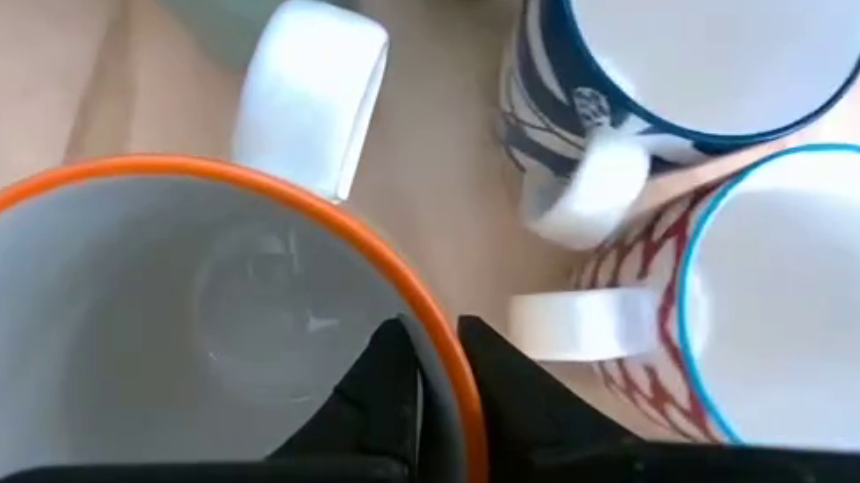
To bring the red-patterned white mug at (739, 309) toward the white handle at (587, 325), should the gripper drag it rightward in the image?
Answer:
No.
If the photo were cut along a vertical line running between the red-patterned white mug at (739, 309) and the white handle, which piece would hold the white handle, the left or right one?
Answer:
Left.
